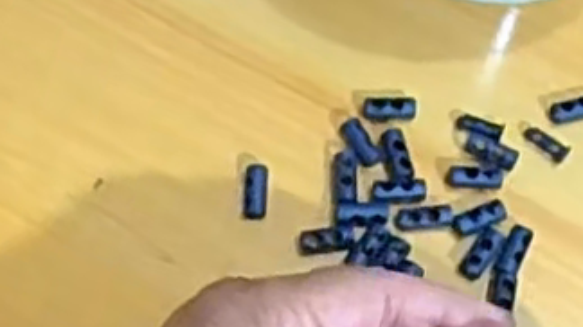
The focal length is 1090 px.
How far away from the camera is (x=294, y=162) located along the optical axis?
390 millimetres

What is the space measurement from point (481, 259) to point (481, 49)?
0.084 metres

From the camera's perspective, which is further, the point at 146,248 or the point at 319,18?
the point at 319,18

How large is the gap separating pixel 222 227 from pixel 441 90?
9.7 cm

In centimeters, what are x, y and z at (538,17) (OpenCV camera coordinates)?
(9.4, -5.6, 42.0)

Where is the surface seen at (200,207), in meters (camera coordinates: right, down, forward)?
(-0.032, 0.016, 0.382)

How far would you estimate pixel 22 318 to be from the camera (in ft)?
1.198

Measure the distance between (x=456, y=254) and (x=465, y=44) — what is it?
84mm

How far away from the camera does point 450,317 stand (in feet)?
1.084

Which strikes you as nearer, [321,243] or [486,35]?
[321,243]

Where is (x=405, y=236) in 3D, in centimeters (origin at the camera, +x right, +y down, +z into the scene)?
(4.0, 2.5, 37.9)

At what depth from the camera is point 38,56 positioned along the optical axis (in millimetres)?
397

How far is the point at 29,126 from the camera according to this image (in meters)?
0.389

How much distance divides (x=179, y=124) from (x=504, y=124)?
0.389 feet

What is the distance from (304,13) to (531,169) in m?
0.103

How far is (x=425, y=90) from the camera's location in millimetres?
405

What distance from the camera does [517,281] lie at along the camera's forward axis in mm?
373

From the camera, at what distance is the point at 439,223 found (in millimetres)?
381

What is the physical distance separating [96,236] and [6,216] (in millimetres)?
32

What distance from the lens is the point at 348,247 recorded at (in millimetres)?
377

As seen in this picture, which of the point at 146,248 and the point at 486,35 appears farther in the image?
the point at 486,35
